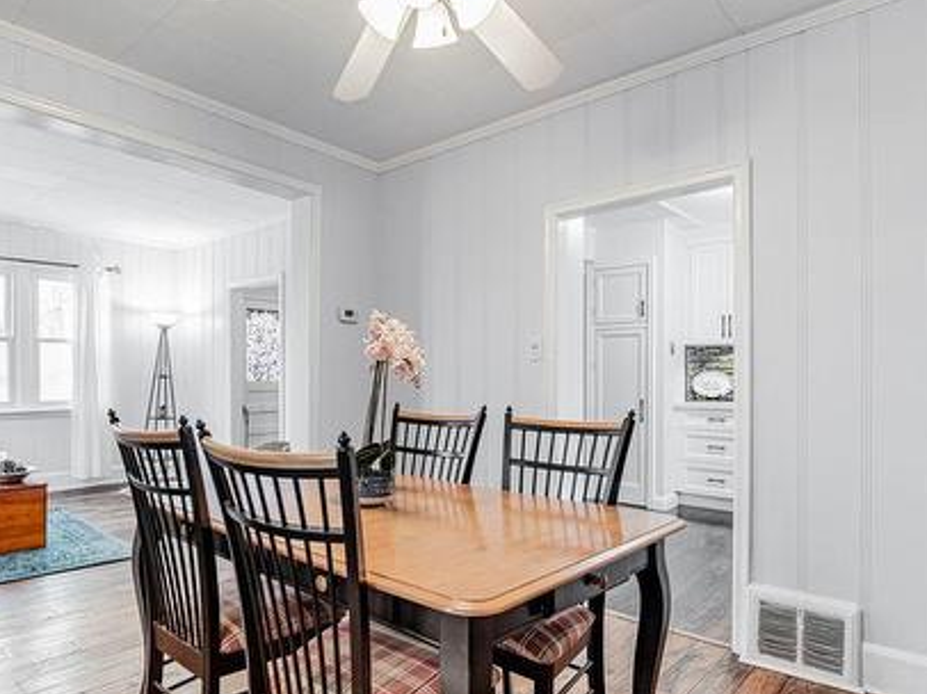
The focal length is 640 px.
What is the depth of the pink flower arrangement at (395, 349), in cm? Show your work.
Opposite edges: (366, 329), (426, 365)
Physical span ≈ 21.6 cm
Span in pixels = √((426 − 366)² + (365 − 329)²) = 70 px
Distance from the camera = focal length × physical span / span in pixels = 640 × 21.6 / 70 = 197.5 cm
